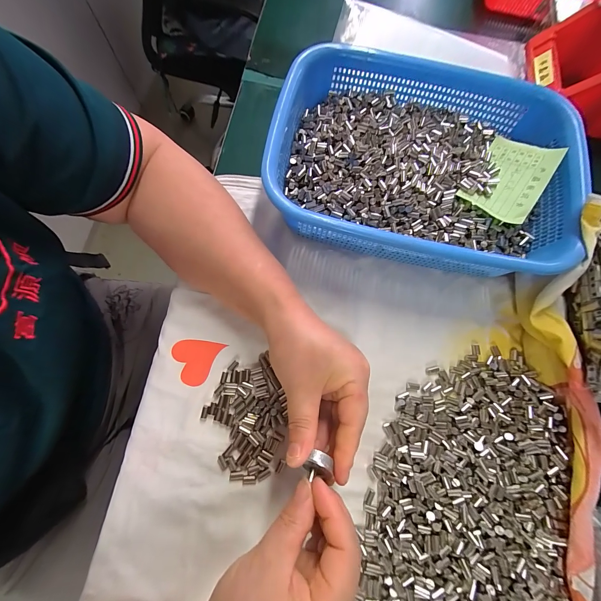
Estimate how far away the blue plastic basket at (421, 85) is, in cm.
29.6
